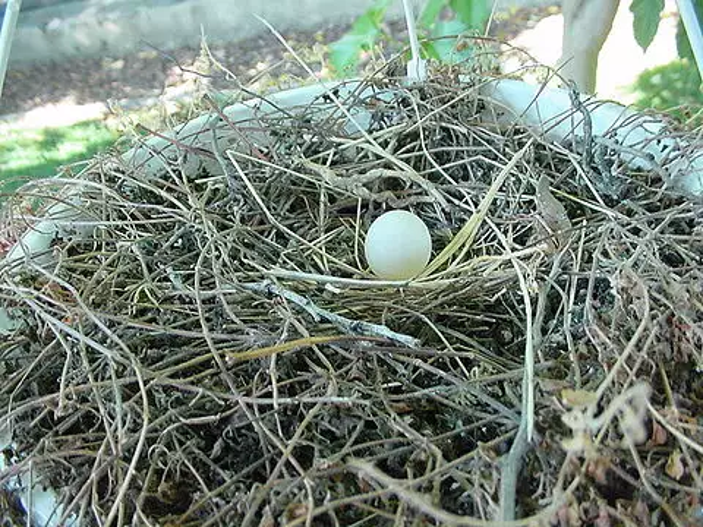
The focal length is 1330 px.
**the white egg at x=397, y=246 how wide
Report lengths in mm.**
23 mm, roughly.

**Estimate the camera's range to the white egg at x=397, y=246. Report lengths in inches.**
Roughly 18 in from the viewpoint.

